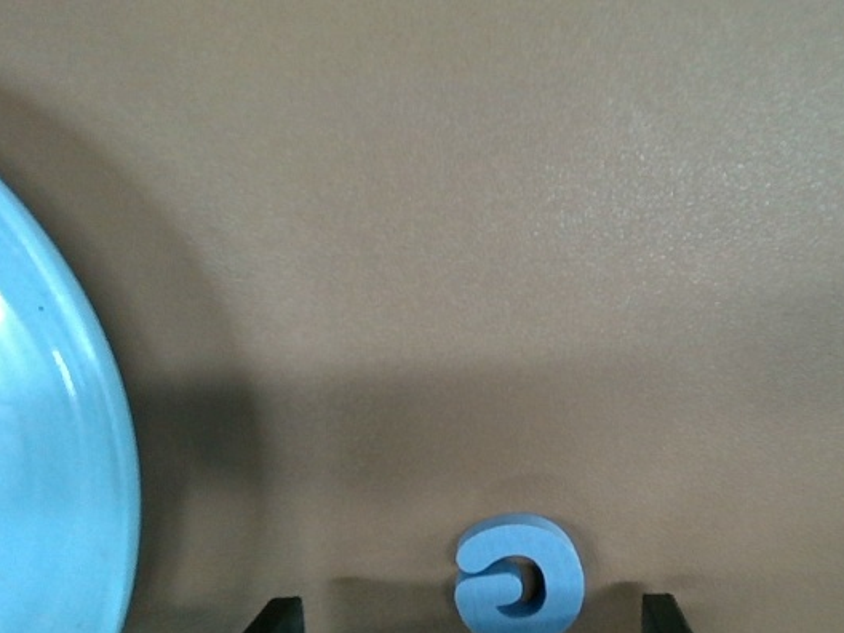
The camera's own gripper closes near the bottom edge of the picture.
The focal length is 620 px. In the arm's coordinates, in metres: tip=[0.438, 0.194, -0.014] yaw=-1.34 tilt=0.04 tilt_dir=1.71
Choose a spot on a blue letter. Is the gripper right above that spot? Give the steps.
Blue letter: at (521, 581)
Where the gripper would land: (472, 611)
Error right in the image ≈ 0.013 m
Error up in the image ≈ 0.013 m
Image right, in the arm's axes = (cos(yaw), sin(yaw)) = (cos(-1.34), sin(-1.34)) = (0.229, -0.973)
Image up, in the arm's axes = (-sin(yaw), cos(yaw)) = (0.973, 0.229)
Move = error right · image right + error up · image up = 0.013 · (0.229, -0.973) + 0.013 · (0.973, 0.229) = (0.016, -0.010) m
Target = tip + move = (0.438, 0.194) + (0.016, -0.010) = (0.454, 0.184) m
Distance to move = √(0.016² + (-0.010)²) = 0.019 m
Lined up (within 0.02 m)? 0.019 < 0.02, so yes
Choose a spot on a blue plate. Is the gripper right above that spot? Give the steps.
Blue plate: at (55, 512)
Where the gripper would land: (472, 611)
Error right in the image ≈ -0.098 m
Error up in the image ≈ 0.032 m
Image right, in the arm's axes = (cos(yaw), sin(yaw)) = (cos(-1.34), sin(-1.34)) = (0.229, -0.973)
Image up, in the arm's axes = (-sin(yaw), cos(yaw)) = (0.973, 0.229)
Move = error right · image right + error up · image up = -0.098 · (0.229, -0.973) + 0.032 · (0.973, 0.229) = (0.009, 0.103) m
Target = tip + move = (0.438, 0.194) + (0.009, 0.103) = (0.447, 0.297) m
Distance to move = √(0.009² + 0.103²) = 0.103 m
Lined up (within 0.02 m)? 0.103 ≥ 0.02, so no
